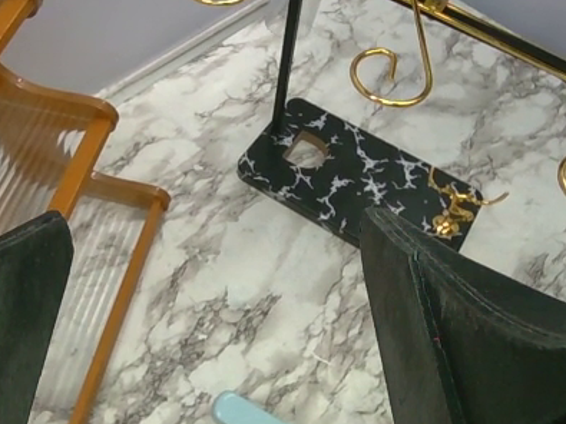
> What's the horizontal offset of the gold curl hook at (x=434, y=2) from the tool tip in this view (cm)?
right: 16.1 centimeters
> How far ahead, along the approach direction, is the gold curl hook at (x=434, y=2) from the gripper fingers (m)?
0.288 meters
